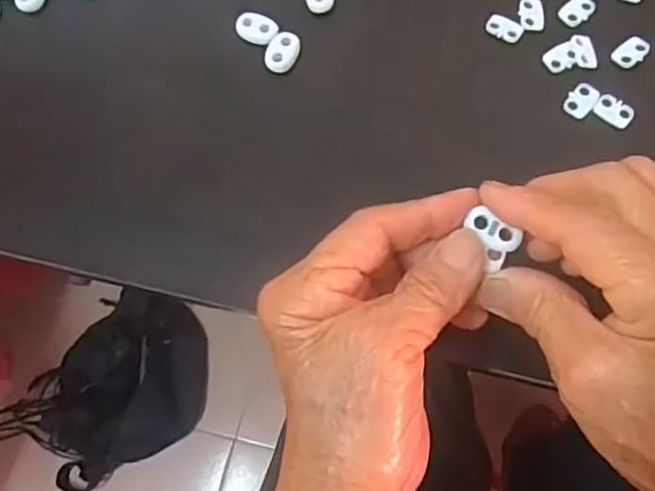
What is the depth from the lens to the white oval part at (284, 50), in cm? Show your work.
Edges: (282, 31), (282, 74)
Actual span parallel to the image plane ~ 2.2 cm
Span in pixels = 74 - 31 = 43 px
Focal length ~ 650 px
Depth = focal length * actual span / span in pixels = 650 * 2.2 / 43 = 33.3 cm
